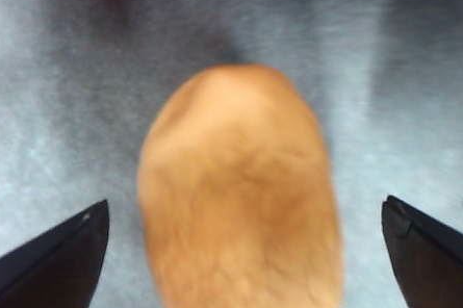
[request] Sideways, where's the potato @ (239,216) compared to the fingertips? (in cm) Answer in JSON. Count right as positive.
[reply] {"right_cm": -0.2}
